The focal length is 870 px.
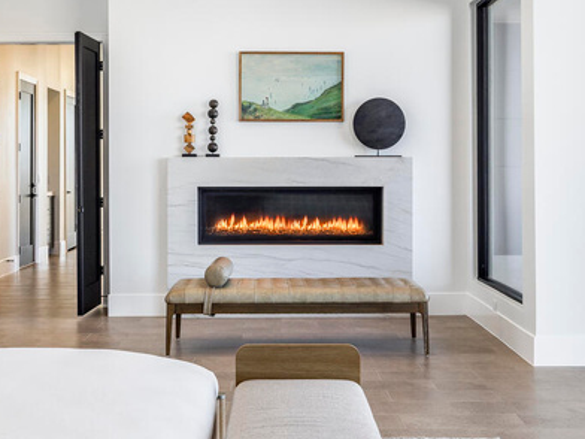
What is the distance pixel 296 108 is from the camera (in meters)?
6.75

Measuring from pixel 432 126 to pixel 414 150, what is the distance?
0.24 m

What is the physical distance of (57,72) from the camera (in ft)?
37.8

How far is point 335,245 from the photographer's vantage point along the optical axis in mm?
6790

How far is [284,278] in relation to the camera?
6.34m

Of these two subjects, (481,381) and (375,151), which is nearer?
(481,381)

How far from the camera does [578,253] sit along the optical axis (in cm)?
509

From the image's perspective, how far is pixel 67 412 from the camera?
6.39ft

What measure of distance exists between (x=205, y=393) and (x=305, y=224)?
4.54 meters

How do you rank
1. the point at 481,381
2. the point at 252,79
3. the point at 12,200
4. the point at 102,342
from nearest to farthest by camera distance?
1. the point at 481,381
2. the point at 102,342
3. the point at 252,79
4. the point at 12,200

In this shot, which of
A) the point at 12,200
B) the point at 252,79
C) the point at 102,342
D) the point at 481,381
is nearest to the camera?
the point at 481,381

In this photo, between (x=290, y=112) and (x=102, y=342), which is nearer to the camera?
(x=102, y=342)

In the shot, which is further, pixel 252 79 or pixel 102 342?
pixel 252 79

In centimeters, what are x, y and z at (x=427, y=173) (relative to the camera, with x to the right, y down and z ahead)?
(105, -36, 686)

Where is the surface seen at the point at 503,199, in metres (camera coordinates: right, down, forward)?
(1.49, -0.15, 6.24)

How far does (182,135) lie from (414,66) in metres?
1.88

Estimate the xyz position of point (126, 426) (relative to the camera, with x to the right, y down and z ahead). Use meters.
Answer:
(-0.36, 0.44, 1.89)

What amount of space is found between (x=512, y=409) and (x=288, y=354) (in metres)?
1.73

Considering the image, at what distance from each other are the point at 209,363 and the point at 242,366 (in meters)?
2.25

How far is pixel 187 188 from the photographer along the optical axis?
6.66 m

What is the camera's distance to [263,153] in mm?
6785

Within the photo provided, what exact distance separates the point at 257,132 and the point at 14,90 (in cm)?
405

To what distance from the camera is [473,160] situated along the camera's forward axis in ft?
21.7
